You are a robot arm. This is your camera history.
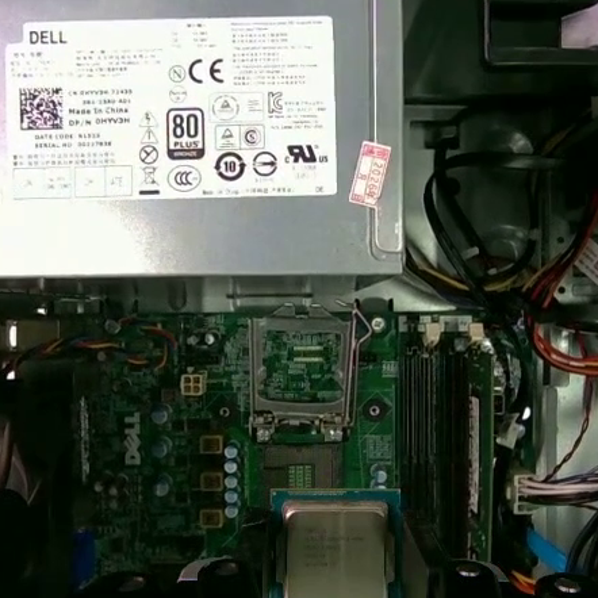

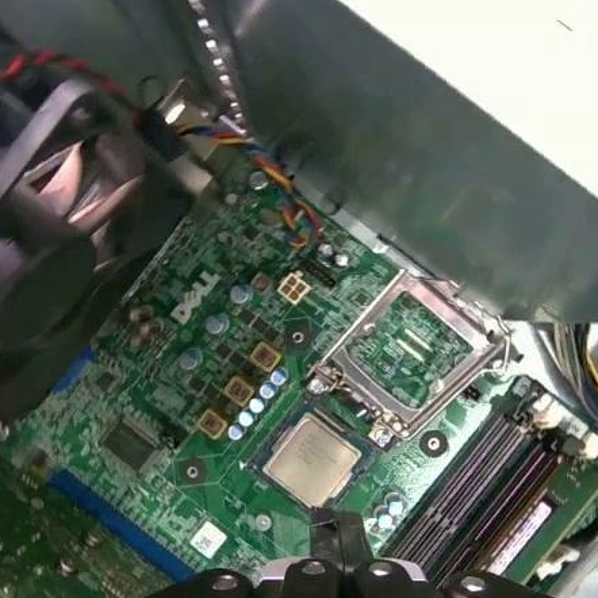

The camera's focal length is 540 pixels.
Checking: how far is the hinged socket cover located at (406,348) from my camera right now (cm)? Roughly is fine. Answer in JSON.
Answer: {"answer_cm": 24}
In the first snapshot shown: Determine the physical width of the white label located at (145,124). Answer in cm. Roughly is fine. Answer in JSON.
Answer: {"answer_cm": 4}
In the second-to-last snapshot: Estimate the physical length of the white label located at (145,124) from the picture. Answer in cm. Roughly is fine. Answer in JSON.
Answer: {"answer_cm": 8}
